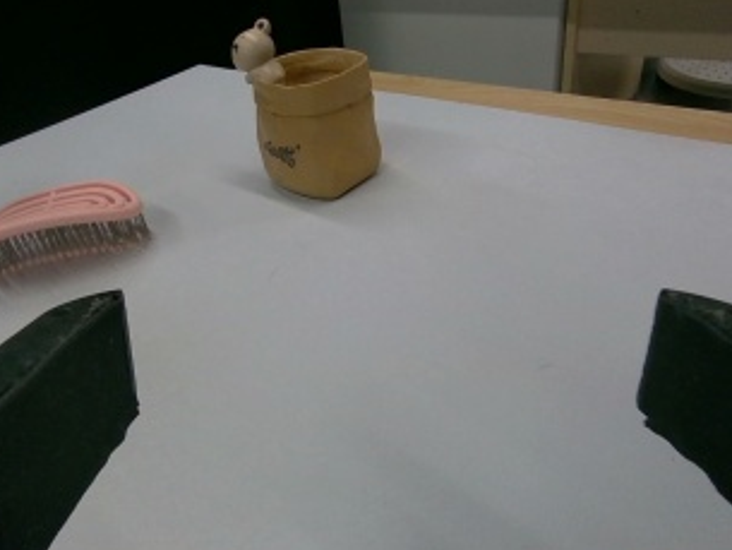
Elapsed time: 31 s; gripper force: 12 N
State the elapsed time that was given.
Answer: The elapsed time given is 31 s.
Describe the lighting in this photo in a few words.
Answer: Dim, with soft shadows.
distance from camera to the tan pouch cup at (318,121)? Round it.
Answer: The tan pouch cup at (318,121) appears at a camera distance of 12 inches.
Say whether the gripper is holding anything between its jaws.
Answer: No, there is nothing between the gripper's jaws.
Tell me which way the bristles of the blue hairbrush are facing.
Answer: The hairbrush is pink, not blue, and its bristles face down toward the table.
